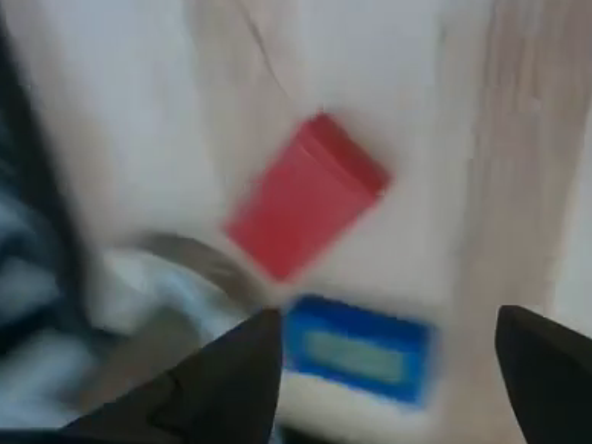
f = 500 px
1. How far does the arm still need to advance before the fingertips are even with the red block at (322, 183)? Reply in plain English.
To be level with the red block at (322, 183), the gripper must still advance 7.0 cm.
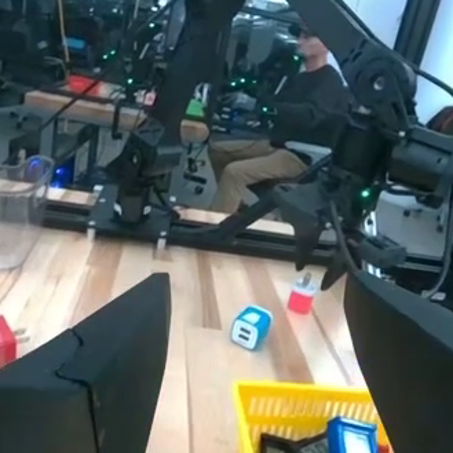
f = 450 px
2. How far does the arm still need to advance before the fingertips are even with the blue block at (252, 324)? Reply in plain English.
To be level with the blue block at (252, 324), the gripper must still advance 32.0 cm.
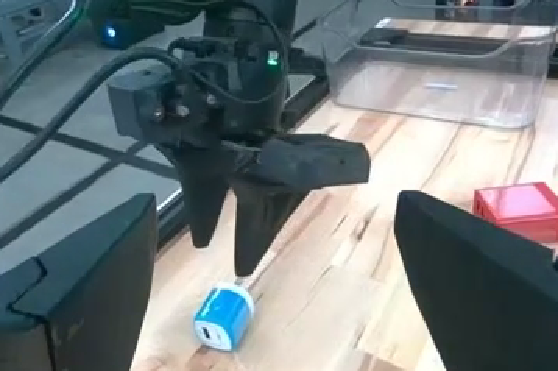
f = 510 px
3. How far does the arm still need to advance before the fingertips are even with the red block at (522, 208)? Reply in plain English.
To be level with the red block at (522, 208), the gripper must still advance 25.1 cm.
